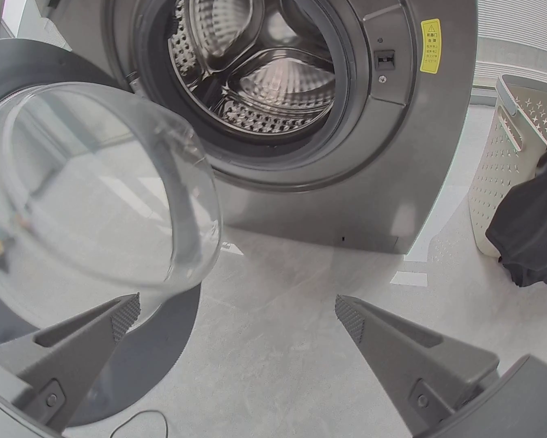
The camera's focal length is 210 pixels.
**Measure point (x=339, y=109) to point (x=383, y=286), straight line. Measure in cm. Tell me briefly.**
Looks like 42.6 cm.

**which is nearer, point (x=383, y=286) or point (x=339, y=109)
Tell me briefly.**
It's point (x=339, y=109).

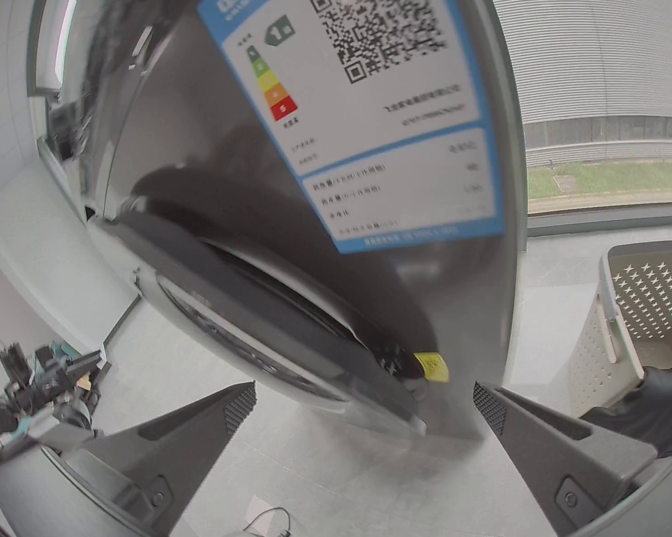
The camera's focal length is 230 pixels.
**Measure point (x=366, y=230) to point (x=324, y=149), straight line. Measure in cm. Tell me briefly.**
Looks like 3.3 cm.

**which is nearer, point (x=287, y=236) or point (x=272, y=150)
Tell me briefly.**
It's point (x=272, y=150).

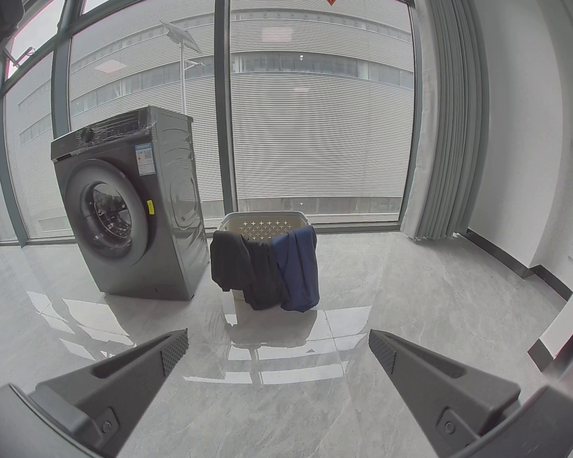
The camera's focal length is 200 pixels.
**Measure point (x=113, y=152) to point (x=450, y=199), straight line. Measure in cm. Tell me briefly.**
Looks like 203.2 cm.

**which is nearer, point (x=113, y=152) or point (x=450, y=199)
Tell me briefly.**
It's point (x=113, y=152).

